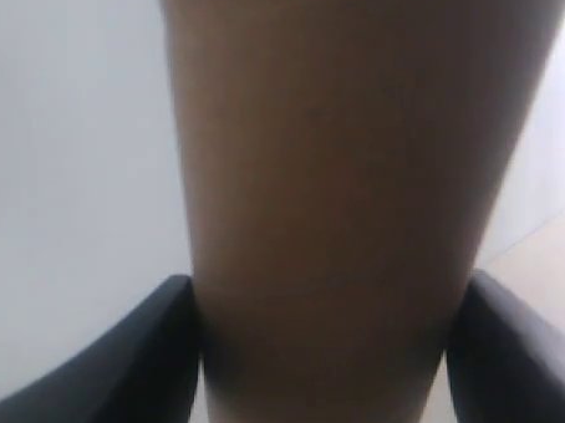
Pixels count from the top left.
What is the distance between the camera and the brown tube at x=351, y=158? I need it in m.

0.08 m

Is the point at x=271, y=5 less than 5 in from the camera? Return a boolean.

true

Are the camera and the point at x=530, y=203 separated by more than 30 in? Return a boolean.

true

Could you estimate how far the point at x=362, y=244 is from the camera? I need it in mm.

88 mm

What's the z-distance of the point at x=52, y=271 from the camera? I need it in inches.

24 in

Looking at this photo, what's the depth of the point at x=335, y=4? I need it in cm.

7 cm

